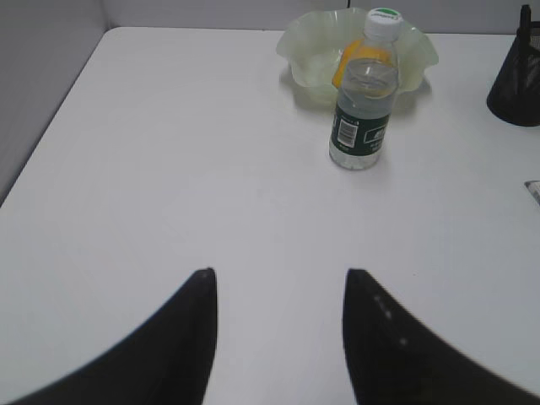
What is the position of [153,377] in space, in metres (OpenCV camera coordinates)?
(-0.019, 0.031, 0.068)

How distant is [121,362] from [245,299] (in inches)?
12.04

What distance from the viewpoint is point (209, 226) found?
42.4 centimetres

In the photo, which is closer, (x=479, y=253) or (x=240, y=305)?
(x=240, y=305)

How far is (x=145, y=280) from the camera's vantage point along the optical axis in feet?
1.256

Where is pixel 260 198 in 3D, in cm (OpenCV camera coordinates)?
(-1.0, 1.2, 44.9)

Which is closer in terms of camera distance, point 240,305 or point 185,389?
point 185,389

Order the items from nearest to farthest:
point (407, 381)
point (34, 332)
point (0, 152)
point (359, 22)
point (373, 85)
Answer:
point (407, 381) → point (34, 332) → point (373, 85) → point (0, 152) → point (359, 22)

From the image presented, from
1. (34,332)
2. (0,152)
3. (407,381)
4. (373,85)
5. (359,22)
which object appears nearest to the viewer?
(407,381)

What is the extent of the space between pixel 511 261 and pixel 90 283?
0.395m

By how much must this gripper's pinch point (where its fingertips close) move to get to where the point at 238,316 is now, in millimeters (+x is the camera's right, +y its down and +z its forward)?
(-30, 76, 240)

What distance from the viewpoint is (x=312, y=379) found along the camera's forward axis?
1.071 feet

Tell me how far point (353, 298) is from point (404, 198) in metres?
0.366

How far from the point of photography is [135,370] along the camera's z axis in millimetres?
70

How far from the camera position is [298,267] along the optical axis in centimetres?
39.3

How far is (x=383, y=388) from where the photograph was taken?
0.084m

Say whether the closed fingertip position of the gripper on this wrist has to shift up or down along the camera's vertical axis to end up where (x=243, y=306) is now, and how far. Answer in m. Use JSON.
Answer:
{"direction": "down", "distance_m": 0.069}

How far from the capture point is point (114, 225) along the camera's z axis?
0.424 meters

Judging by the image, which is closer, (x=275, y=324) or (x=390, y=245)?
(x=275, y=324)

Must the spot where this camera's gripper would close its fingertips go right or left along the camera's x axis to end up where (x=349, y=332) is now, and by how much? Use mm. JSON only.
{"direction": "right", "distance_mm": 18}

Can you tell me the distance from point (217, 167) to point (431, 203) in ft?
0.786

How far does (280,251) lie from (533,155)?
33.1 centimetres

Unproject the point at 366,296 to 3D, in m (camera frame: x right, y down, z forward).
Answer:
(0.023, 0.026, 0.099)

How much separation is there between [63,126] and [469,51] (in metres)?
0.595

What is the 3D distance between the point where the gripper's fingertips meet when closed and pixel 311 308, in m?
0.258

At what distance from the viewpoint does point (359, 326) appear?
101 mm

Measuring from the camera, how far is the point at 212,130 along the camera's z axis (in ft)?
1.717
